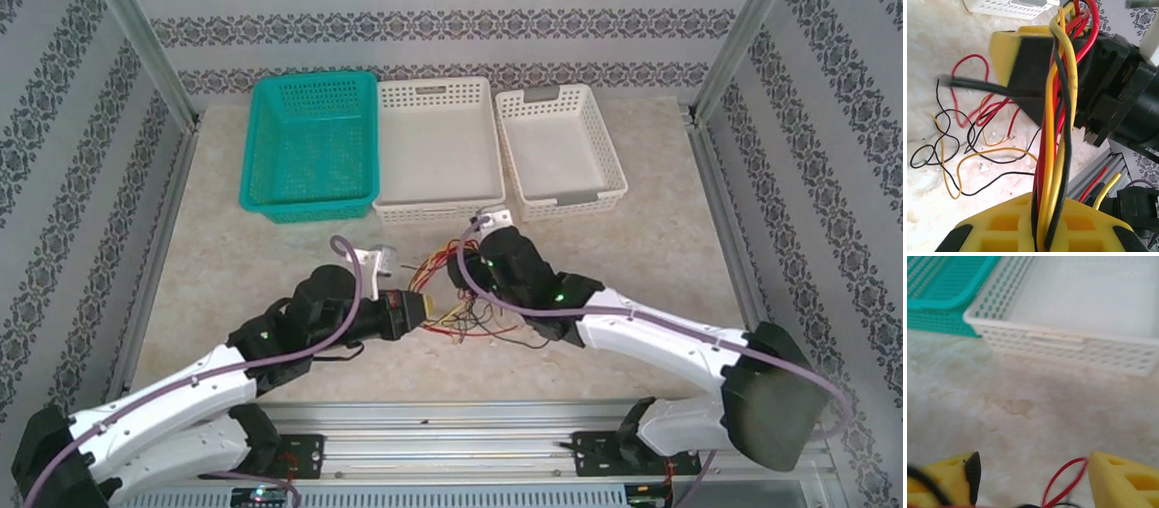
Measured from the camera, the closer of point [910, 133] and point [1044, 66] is point [1044, 66].
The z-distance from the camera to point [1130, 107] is twelve centimetres.
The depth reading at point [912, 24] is twenty-eight centimetres.
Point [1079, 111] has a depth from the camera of thirteen centimetres.
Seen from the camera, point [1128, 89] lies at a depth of eleven centimetres.
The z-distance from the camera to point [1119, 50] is eleven centimetres.
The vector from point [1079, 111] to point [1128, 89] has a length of three centimetres.
